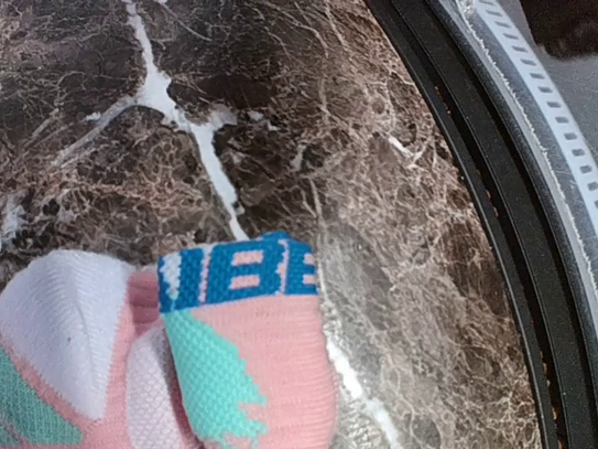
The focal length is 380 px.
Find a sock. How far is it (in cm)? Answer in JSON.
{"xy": [240, 317], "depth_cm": 7.4}
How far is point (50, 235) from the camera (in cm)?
10.2
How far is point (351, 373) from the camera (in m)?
0.11
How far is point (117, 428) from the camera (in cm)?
8.0
